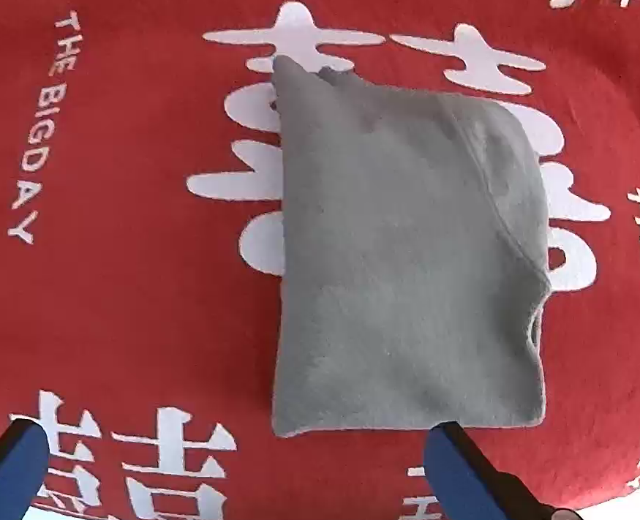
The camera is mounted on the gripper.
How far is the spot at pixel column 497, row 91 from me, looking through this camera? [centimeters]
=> About 43.0cm.
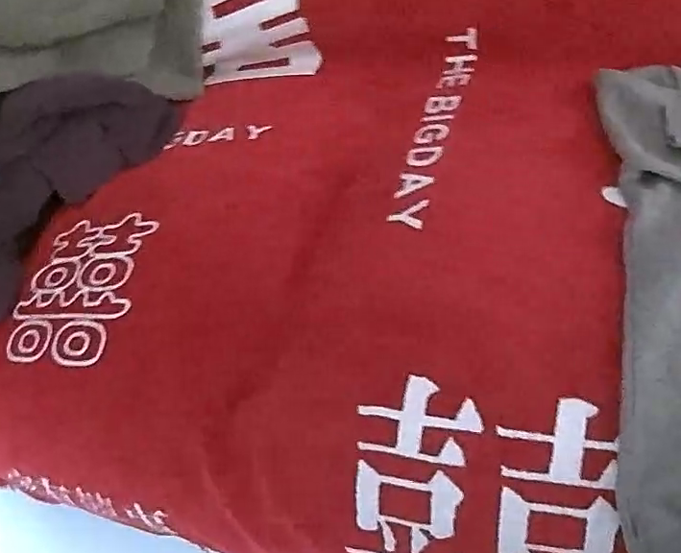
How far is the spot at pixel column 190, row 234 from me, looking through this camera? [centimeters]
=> About 59.7cm.
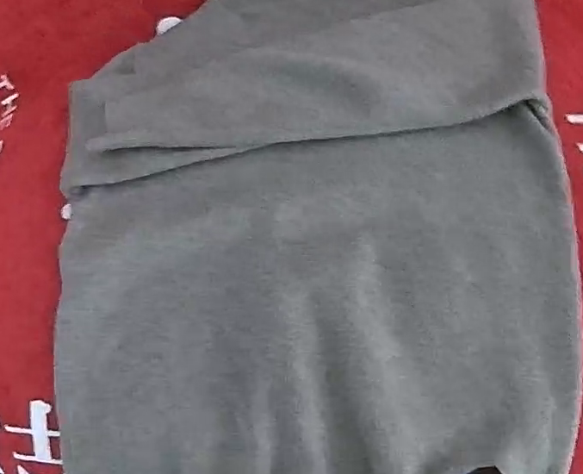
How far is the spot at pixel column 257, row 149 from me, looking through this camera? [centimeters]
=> About 43.1cm.
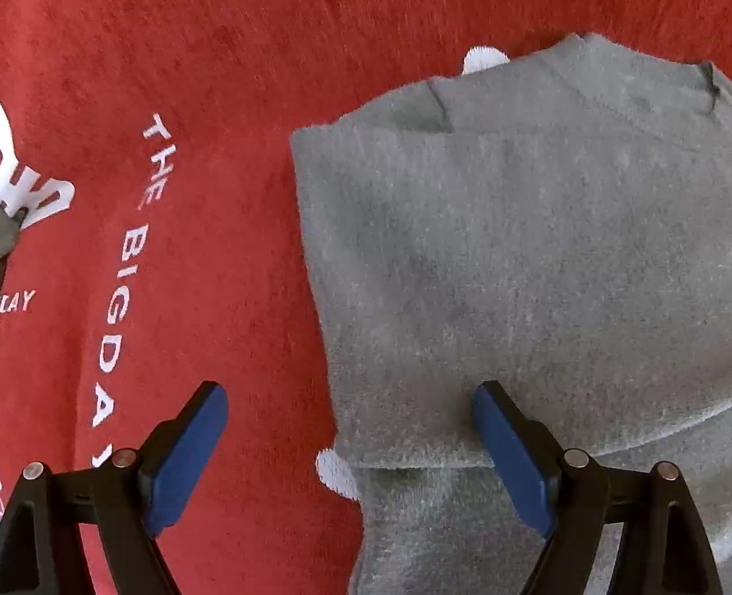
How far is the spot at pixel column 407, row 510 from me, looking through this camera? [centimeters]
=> About 10.8cm.
